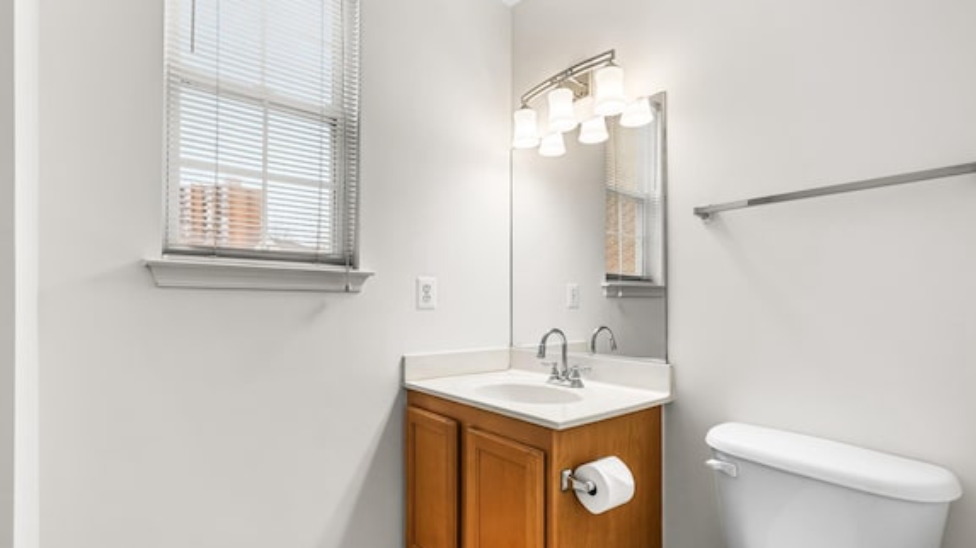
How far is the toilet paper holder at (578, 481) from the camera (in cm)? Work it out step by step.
Edges: (560, 480), (596, 484)
Real span ≈ 10.0 cm
Span in the image = √((596 - 560)² + (484 - 480)²) = 36 px
Focal length ≈ 460 px
Depth = focal length · real span / span in the image = 460 · 10.0 / 36 = 127.8 cm
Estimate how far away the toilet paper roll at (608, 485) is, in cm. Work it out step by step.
Edges: (575, 495), (632, 474)
Real span ≈ 16.6 cm
Span in the image = √((632 - 575)² + (495 - 474)²) = 61 px
Depth = focal length · real span / span in the image = 460 · 16.6 / 61 = 125.2 cm
